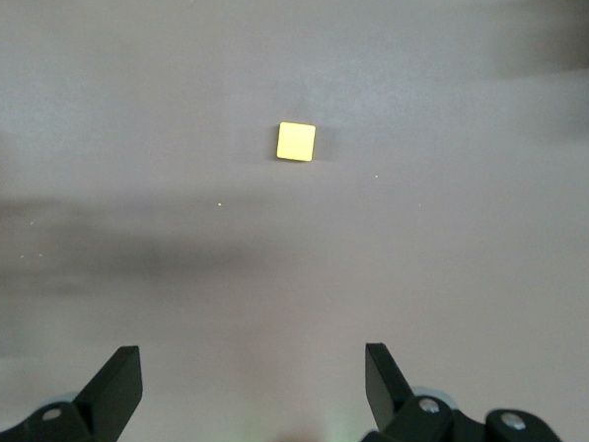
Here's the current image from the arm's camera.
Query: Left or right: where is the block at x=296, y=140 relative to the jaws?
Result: right
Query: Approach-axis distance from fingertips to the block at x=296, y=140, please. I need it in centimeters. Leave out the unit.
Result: 39
